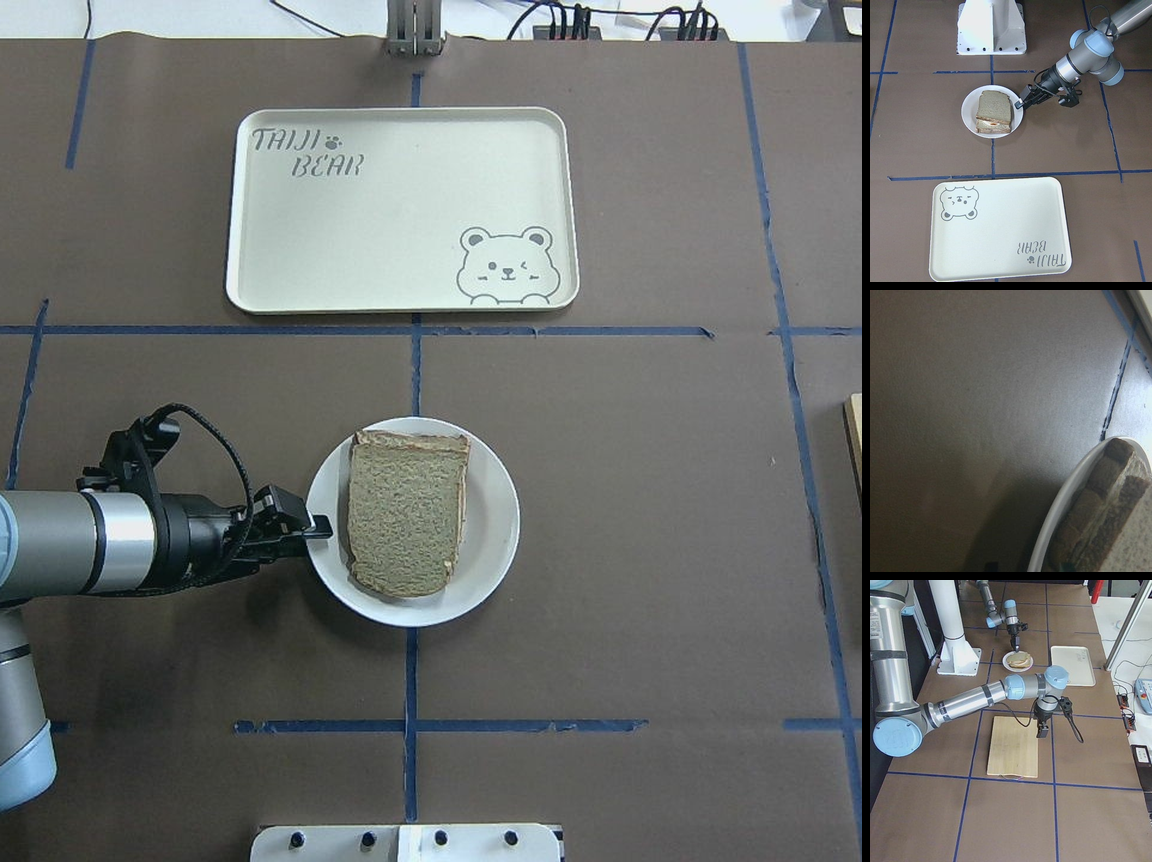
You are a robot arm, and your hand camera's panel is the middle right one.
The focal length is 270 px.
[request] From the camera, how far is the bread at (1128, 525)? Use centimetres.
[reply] 16.4 centimeters
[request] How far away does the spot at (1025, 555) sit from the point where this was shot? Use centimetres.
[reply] 19.3 centimeters
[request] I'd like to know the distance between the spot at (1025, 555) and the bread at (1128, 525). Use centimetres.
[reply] 7.4 centimeters
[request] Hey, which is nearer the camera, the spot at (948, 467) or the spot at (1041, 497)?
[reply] The spot at (948, 467)
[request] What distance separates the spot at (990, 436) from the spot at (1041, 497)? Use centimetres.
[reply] 7.0 centimeters
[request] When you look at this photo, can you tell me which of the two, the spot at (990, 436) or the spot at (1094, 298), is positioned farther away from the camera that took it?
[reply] The spot at (1094, 298)
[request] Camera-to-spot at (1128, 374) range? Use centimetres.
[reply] 27.9 centimeters
